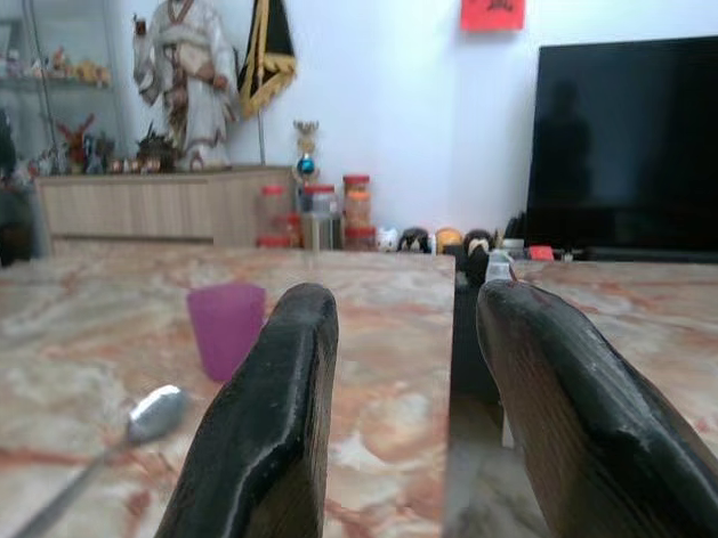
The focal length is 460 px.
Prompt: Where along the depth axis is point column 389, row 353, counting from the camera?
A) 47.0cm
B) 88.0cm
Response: A)

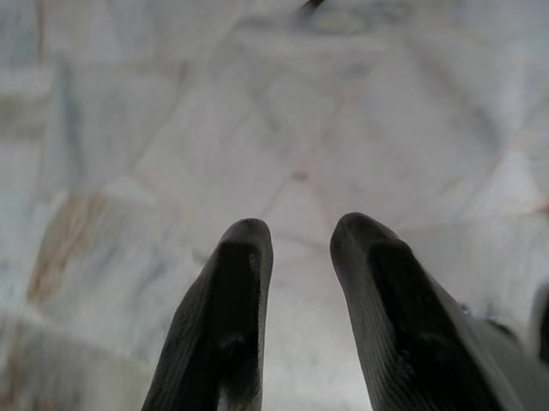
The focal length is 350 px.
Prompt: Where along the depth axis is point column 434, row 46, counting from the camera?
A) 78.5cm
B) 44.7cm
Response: A)

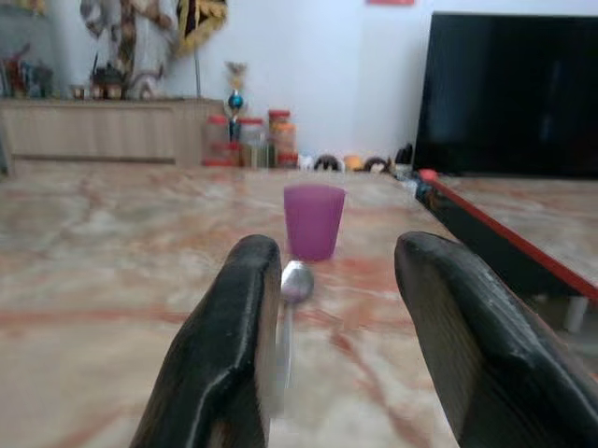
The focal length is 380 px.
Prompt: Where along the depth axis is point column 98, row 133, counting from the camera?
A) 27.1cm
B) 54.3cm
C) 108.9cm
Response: C)

